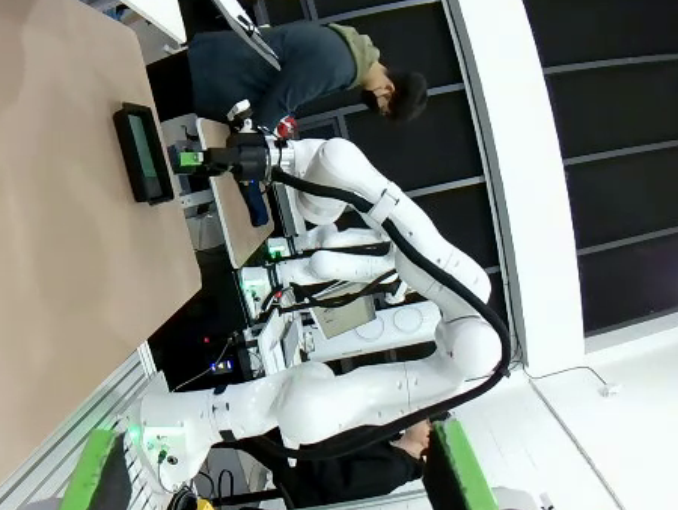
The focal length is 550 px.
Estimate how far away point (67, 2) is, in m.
0.765
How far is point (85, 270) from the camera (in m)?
0.705
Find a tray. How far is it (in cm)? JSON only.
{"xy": [121, 125], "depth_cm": 89.7}
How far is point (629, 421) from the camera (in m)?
3.488
